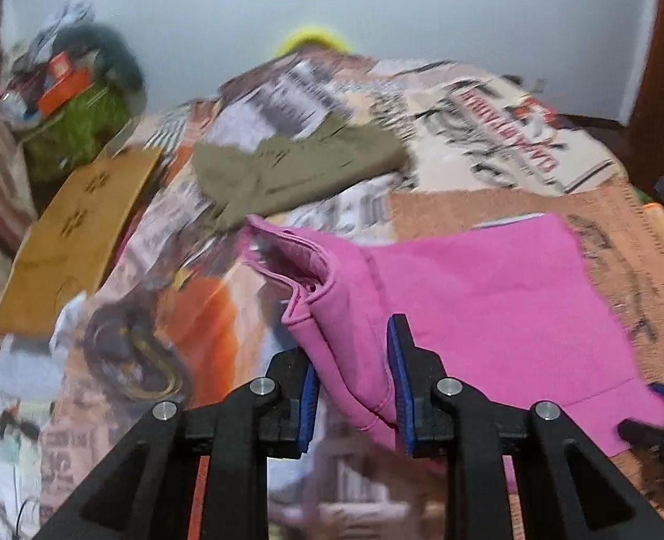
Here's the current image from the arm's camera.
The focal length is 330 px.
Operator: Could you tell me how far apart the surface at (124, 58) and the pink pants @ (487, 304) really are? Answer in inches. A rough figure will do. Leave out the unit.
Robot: 65
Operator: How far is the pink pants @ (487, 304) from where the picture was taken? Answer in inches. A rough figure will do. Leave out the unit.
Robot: 9
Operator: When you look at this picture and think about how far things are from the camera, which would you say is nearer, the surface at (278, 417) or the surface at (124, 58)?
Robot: surface at (278, 417)
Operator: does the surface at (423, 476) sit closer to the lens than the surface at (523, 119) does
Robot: Yes
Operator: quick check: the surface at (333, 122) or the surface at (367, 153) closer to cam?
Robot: surface at (367, 153)
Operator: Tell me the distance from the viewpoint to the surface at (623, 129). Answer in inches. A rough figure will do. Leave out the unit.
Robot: 55
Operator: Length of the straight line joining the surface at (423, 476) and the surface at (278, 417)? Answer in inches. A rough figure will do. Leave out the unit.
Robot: 5
